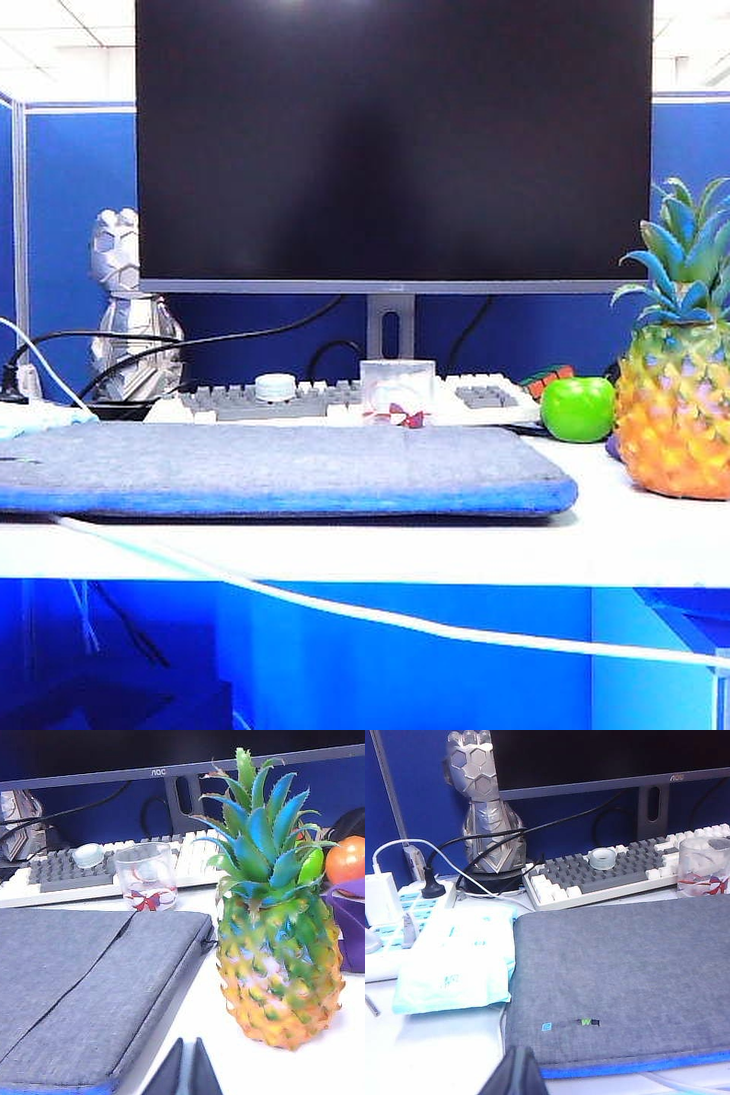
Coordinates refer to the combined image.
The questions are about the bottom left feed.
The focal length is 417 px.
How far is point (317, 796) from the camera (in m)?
0.737
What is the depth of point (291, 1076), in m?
0.305
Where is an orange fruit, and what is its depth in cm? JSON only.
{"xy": [352, 858], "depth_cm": 51.5}
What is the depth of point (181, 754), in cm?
62.2
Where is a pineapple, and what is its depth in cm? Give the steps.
Location: (281, 966)
Endpoints: (254, 765), (297, 1048)
Size in the image = sqrt((297 - 254)^2 + (1048 - 765)^2) = 286 px
True size ≈ 21.4 cm
Distance = focal length * true size / size in the image = 417 * 21.4 / 286 = 31.2 cm
